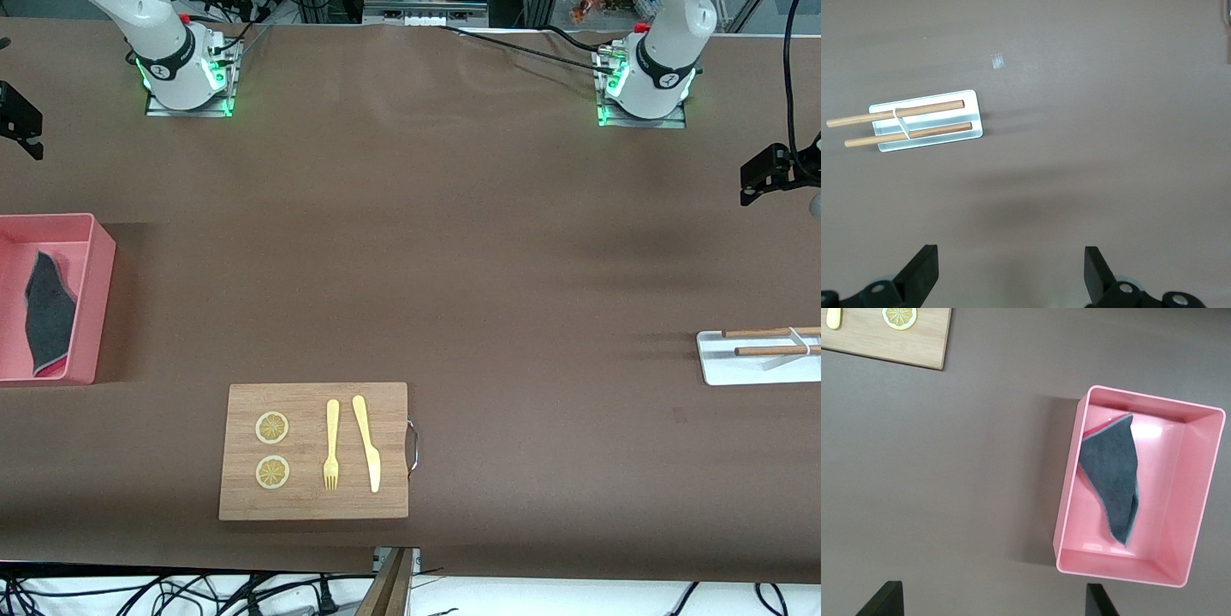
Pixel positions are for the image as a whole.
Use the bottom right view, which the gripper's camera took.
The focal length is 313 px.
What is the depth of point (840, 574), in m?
0.62
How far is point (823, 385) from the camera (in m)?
0.58
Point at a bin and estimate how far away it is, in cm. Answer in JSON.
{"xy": [1196, 499], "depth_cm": 55.6}
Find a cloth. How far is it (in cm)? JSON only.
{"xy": [1112, 471], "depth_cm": 60.8}
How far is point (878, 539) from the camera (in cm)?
61.5
